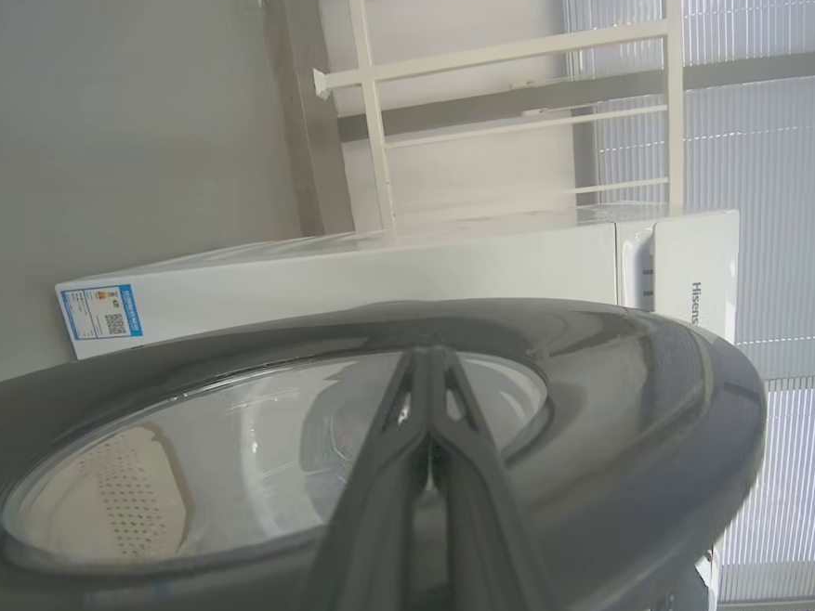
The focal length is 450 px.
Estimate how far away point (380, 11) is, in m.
1.022
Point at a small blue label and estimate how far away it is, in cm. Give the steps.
Location: (100, 306)
Edges: (98, 286), (104, 338)
Apparent size = √((104 − 98)² + (338 − 286)²) = 52 px
Real size ≈ 6.4 cm
Distance = focal length × real size ÷ apparent size = 450 × 6.4 ÷ 52 = 55.4 cm
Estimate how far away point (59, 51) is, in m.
0.553
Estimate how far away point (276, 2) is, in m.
0.945
